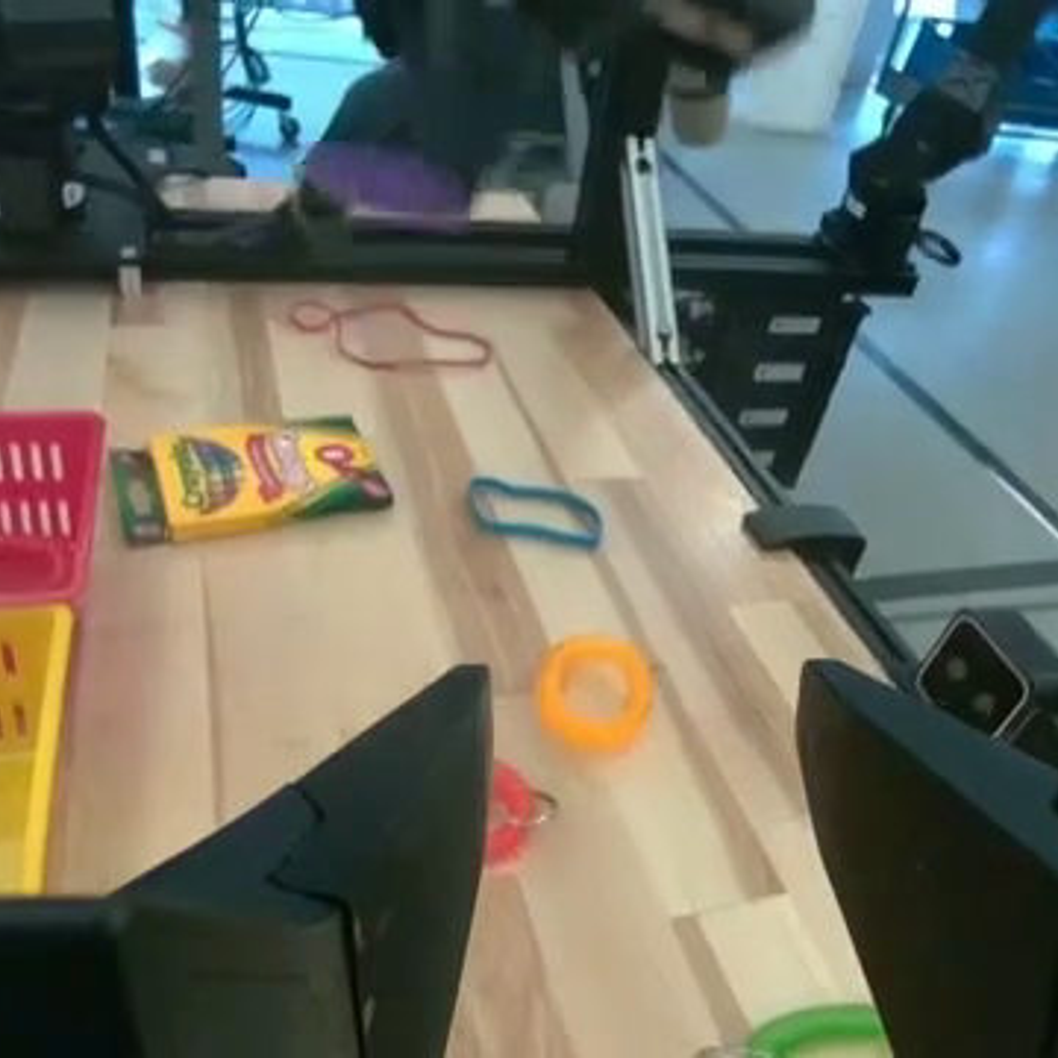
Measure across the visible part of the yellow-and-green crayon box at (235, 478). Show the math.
True size ≈ 11.4 cm
Edges: (117, 496), (373, 458)
Size in pixels = √((373 - 117)² + (496 - 458)²) = 259 px
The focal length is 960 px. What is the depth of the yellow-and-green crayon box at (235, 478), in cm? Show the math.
Depth = focal length · true size / size in pixels = 960 · 11.4 / 259 = 42.3 cm
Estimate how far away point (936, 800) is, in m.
0.076
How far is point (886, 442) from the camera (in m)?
2.350
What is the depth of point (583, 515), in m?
0.467
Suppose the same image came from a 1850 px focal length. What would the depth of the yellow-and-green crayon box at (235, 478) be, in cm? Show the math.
Depth = focal length · true size / size in pixels = 1850 · 11.4 / 259 = 81.4 cm
